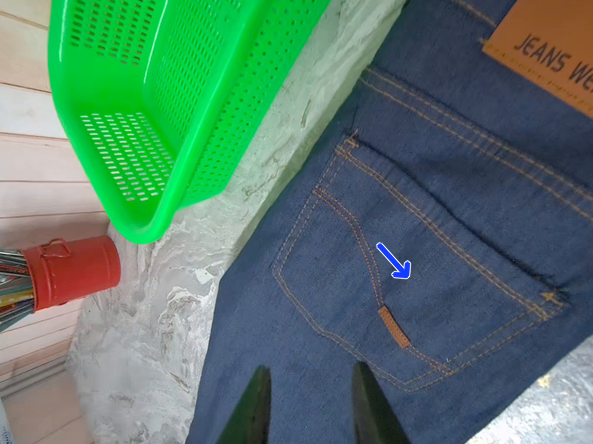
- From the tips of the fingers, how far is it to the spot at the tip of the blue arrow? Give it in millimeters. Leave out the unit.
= 124
